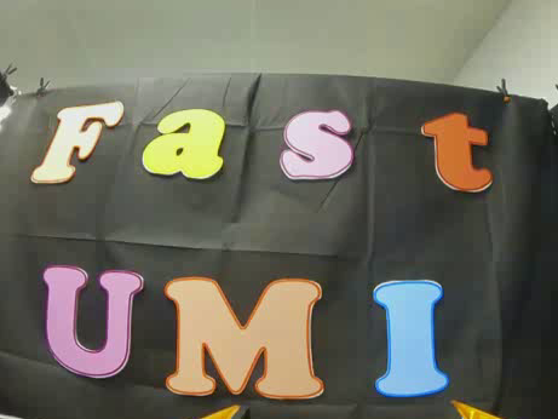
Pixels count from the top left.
The distance of the surface at 327,182 from the surface at 242,151 is about 246 mm.
The z-distance from the camera to the surface at 425,389 is 721 mm.
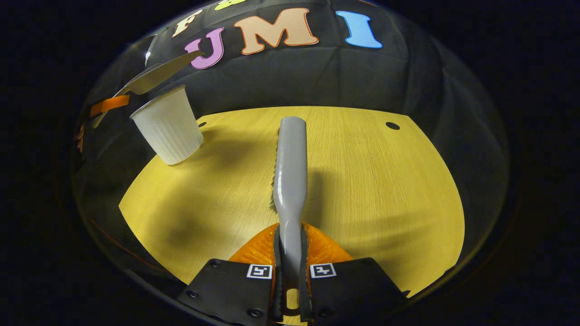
The distance of the surface at 261,248 from the surface at 287,179 is about 64 mm.
The z-distance from the camera to the surface at 229,169 is 253 mm.
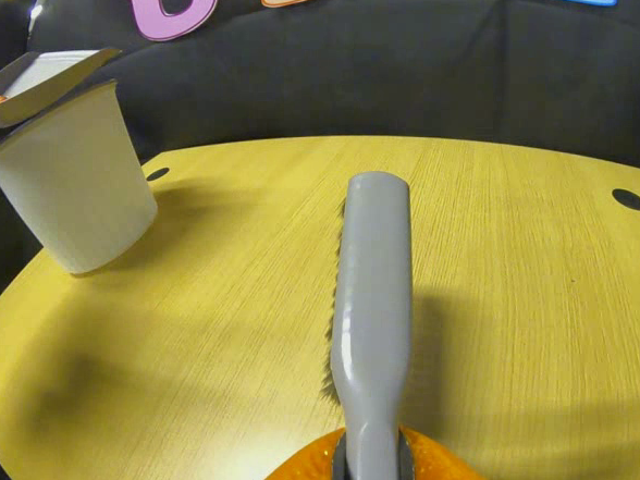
The distance of the surface at 625,287 from the surface at 392,479 is about 218 mm.
The z-distance from the camera to the surface at 114,472 is 142 mm.
